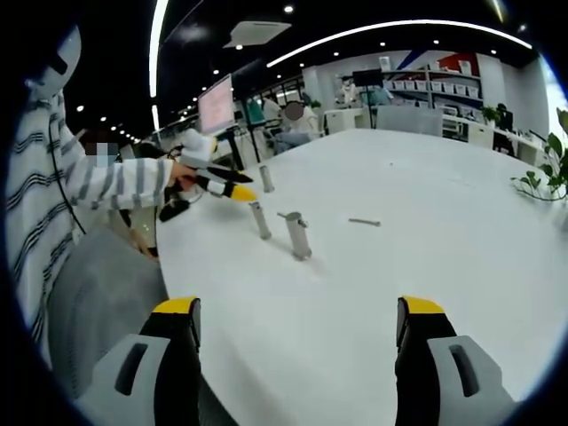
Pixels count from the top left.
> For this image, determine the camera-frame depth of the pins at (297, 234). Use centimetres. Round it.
23 centimetres
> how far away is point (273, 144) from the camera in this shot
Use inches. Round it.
91 inches
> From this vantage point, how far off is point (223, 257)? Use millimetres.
286 millimetres
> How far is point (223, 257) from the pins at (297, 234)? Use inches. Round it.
5 inches
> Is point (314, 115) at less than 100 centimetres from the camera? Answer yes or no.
no
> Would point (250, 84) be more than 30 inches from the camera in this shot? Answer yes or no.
yes
